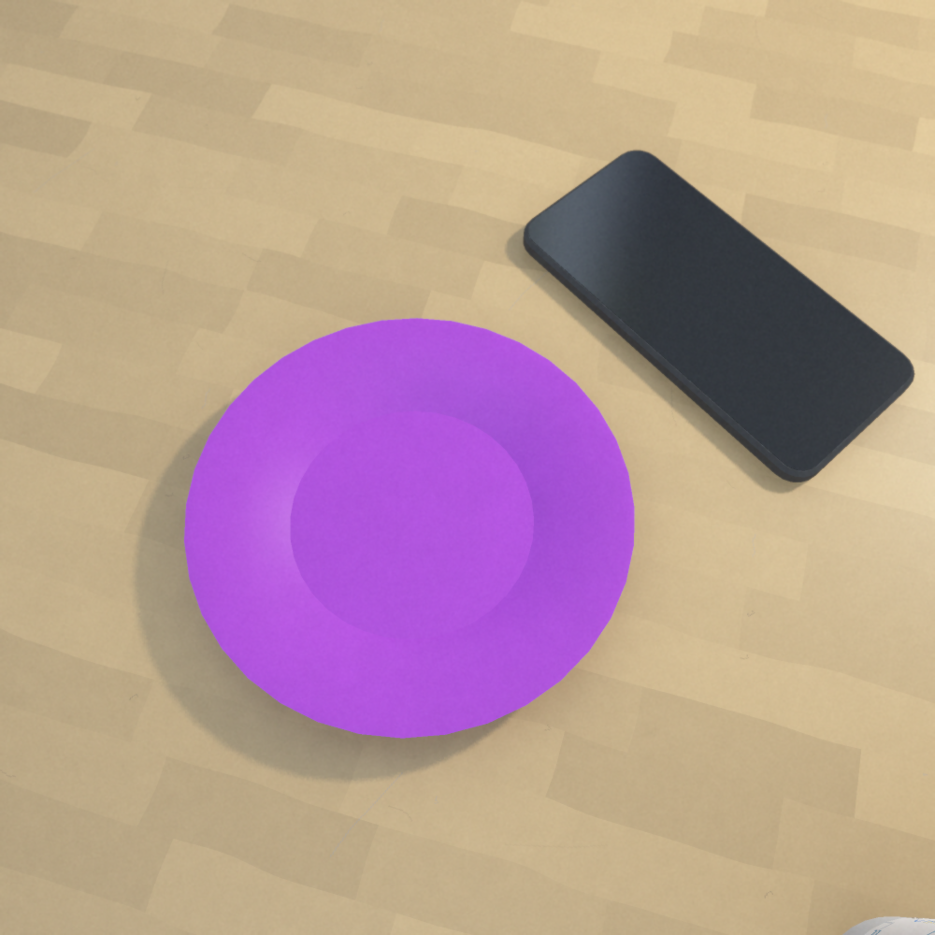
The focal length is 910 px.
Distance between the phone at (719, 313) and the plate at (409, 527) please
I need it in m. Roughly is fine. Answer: 0.15 m
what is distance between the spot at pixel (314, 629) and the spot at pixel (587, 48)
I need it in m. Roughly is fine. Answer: 0.31 m
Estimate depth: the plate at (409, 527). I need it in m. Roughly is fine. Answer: 0.33 m
